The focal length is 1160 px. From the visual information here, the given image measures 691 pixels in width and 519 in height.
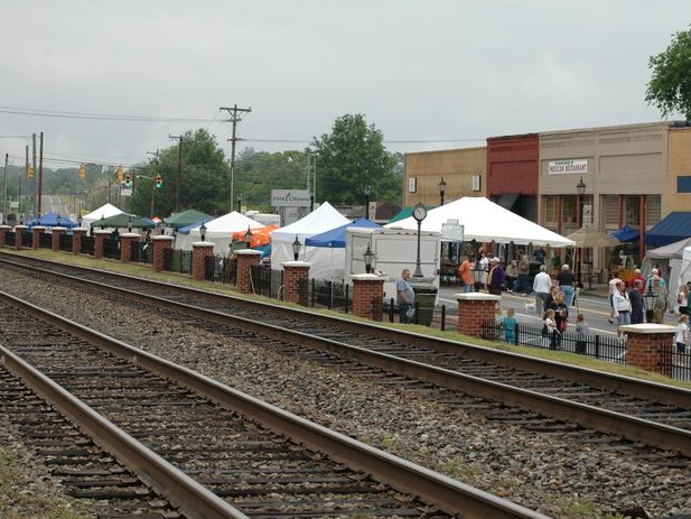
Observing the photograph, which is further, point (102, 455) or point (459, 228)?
point (459, 228)

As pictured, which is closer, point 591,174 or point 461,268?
point 461,268

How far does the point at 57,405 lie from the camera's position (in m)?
13.0

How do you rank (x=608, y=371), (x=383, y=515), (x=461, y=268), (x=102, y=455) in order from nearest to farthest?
(x=383, y=515), (x=102, y=455), (x=608, y=371), (x=461, y=268)

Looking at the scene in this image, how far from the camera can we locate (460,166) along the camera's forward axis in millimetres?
67008

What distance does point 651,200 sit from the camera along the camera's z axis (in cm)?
5166

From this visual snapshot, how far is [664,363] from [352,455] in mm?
9991

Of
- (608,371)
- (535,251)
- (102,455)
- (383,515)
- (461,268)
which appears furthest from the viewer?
(535,251)

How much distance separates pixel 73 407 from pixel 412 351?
26.7 feet

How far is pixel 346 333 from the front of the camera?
22.3m

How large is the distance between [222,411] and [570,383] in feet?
17.4

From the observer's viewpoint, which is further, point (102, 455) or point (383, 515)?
point (102, 455)

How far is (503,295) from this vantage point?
40.7 meters

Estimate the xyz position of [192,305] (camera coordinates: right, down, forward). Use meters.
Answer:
(-3.84, 1.15, 28.92)

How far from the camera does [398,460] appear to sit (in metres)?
9.22

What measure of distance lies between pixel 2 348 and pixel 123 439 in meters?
8.41

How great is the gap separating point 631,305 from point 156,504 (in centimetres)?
2067

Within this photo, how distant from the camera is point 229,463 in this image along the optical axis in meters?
10.0

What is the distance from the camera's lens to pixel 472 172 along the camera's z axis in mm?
65827

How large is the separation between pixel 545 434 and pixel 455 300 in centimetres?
2535

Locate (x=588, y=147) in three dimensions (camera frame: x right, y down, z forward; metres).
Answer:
(11.70, -5.39, 55.76)

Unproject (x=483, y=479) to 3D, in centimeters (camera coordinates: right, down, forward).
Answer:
(116, 185, 979)

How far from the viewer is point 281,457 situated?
33.7 feet
